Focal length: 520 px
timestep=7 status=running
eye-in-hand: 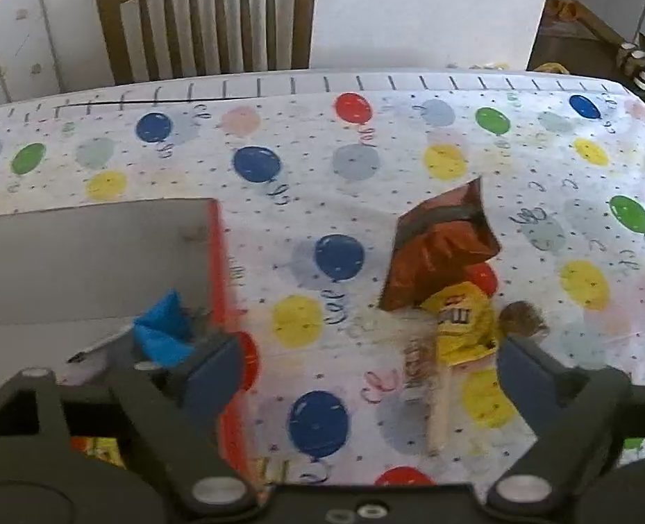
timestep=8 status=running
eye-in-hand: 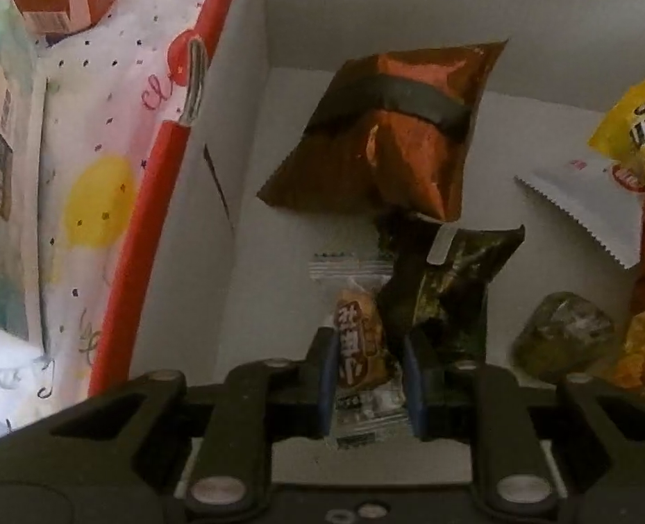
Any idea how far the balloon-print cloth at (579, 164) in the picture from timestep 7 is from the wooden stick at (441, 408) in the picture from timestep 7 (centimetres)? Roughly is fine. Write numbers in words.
Thirty-two centimetres
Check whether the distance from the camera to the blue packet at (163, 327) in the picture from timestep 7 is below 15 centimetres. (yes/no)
No
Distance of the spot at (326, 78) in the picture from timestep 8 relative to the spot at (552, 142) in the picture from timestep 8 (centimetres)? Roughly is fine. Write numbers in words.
Twelve centimetres
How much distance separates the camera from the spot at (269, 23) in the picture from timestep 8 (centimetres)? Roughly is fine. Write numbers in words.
Twenty-two centimetres
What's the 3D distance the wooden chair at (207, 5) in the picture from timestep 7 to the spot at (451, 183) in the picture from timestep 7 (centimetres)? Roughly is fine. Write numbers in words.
Seventy-four centimetres
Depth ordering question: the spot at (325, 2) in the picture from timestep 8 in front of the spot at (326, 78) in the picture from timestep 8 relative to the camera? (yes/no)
Yes
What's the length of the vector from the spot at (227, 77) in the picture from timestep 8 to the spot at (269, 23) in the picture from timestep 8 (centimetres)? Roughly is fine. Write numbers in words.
Eight centimetres
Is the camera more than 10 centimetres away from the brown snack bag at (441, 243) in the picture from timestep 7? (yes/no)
Yes
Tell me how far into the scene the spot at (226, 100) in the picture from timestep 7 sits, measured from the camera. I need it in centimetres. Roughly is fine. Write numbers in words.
Fifty-two centimetres
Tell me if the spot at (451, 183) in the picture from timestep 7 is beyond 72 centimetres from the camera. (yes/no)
No
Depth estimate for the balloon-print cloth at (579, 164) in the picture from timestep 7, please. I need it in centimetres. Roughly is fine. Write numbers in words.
Forty-eight centimetres
